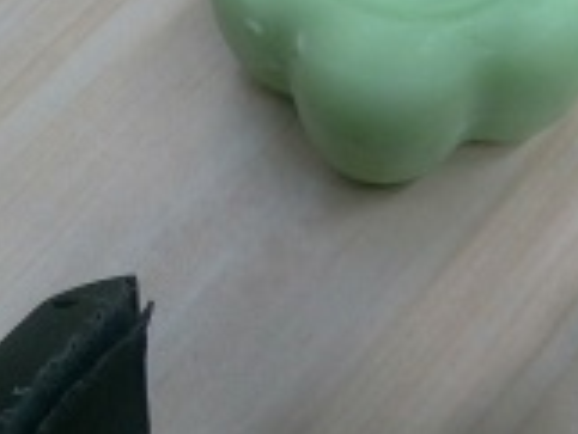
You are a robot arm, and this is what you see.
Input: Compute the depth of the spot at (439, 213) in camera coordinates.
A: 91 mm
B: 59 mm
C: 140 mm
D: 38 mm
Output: C: 140 mm
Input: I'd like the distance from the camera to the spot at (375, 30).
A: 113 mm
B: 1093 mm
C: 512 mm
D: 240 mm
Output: A: 113 mm
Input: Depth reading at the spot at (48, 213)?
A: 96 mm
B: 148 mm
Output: B: 148 mm
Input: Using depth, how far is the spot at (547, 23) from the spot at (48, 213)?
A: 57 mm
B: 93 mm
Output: B: 93 mm
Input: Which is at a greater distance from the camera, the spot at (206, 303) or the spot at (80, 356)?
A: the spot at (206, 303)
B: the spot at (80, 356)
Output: A: the spot at (206, 303)
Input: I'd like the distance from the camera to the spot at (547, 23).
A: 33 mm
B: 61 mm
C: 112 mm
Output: C: 112 mm
